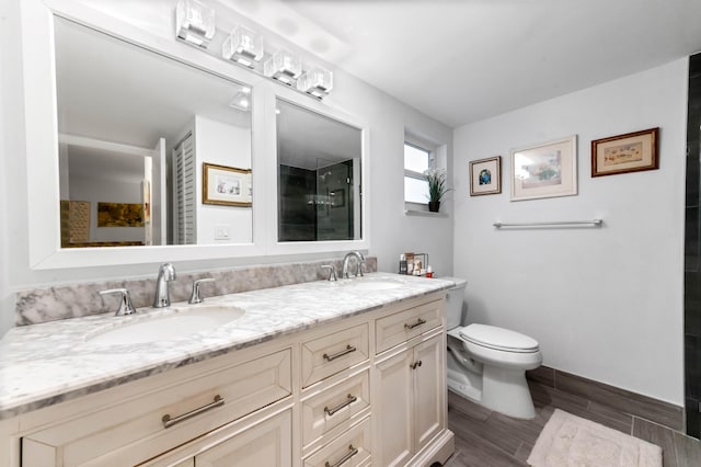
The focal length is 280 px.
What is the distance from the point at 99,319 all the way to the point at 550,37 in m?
2.36

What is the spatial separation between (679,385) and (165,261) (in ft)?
9.46

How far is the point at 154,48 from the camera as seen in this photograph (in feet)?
3.57

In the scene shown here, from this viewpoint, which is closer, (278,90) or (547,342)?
(278,90)

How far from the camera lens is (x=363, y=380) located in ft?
3.47

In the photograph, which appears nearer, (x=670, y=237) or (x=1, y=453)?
(x=1, y=453)

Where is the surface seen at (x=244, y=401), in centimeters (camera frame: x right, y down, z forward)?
(-28, 44, 73)

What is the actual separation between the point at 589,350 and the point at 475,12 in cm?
229

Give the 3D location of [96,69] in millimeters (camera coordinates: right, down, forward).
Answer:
(-904, -584, 989)

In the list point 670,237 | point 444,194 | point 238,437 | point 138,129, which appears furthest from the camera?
point 444,194

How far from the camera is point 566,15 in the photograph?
133cm

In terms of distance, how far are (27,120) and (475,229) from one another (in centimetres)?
280

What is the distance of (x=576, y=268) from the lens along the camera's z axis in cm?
206

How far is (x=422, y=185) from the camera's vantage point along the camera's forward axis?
258 cm

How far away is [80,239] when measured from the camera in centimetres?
94

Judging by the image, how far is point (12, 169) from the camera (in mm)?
840

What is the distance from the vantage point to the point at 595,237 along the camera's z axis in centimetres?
198

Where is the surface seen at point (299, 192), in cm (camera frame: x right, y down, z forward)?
(-28, -23, 155)

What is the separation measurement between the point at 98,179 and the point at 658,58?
296 cm

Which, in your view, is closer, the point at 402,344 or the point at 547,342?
the point at 402,344

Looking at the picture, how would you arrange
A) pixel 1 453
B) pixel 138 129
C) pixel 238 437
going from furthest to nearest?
pixel 138 129 → pixel 238 437 → pixel 1 453

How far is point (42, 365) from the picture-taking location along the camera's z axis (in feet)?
1.86

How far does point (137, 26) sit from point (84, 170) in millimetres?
577
